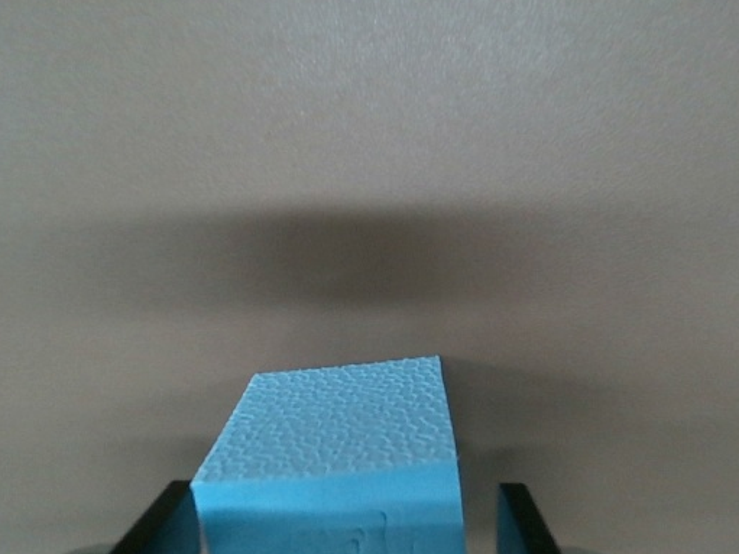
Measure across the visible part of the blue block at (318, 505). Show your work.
Actual span ≈ 5.9 cm
Edge pixels: (200, 517), (459, 491)
Span in pixels = √((459 - 200)² + (517 - 491)²) = 260 px
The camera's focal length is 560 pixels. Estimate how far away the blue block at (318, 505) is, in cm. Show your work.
Depth = focal length · actual span / span in pixels = 560 · 5.9 / 260 = 12.7 cm
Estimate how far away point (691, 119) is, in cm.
15.4
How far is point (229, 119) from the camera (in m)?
0.16
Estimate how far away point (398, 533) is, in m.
0.13
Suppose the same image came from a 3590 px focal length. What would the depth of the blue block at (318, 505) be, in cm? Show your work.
Depth = focal length · actual span / span in pixels = 3590 · 5.9 / 260 = 81.5 cm
